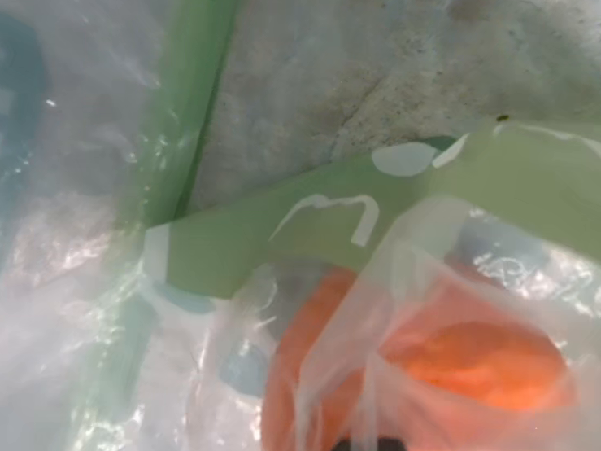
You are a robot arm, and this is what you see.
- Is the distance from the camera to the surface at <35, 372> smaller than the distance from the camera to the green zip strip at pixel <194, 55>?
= no
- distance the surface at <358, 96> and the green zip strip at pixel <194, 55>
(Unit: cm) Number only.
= 4
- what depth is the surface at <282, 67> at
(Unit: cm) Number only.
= 13
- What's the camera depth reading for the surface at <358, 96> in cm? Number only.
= 14
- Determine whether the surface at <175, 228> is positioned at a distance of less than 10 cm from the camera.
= no
